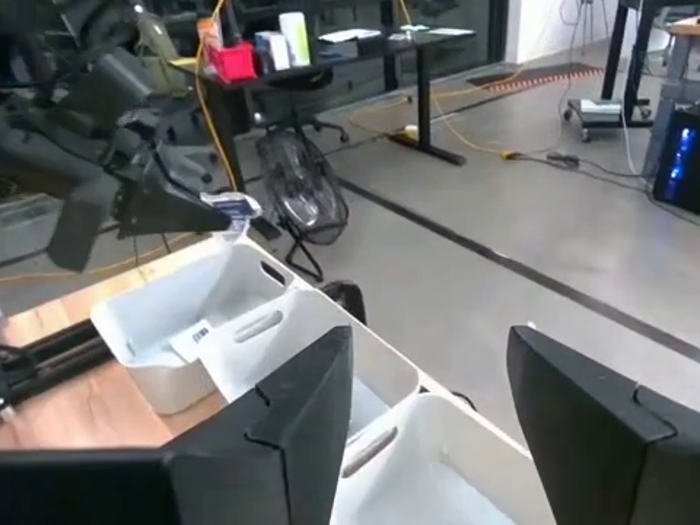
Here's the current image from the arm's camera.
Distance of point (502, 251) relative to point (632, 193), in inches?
Straight-line distance, point (632, 193) to point (502, 251): 39.5 in.
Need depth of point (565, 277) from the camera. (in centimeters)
The range from the camera to point (565, 277) is 197.5 cm.
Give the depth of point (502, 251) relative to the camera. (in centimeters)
The depth of point (502, 251) is 219.1 cm.
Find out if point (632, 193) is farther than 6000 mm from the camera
no
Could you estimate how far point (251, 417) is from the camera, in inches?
Point (251, 417) is at a depth of 2.6 in.
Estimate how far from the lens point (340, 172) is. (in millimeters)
The camera sees point (340, 172) at a depth of 3130 mm.
